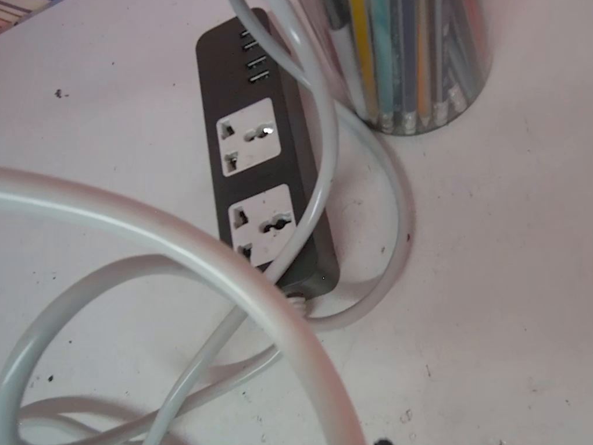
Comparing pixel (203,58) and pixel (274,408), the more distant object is pixel (203,58).
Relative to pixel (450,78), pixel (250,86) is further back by six centimetres.
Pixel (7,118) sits thirty-seven centimetres from the camera.
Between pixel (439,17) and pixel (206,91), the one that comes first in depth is pixel (439,17).
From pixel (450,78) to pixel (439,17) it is four centimetres.
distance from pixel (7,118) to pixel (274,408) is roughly thirty-three centimetres
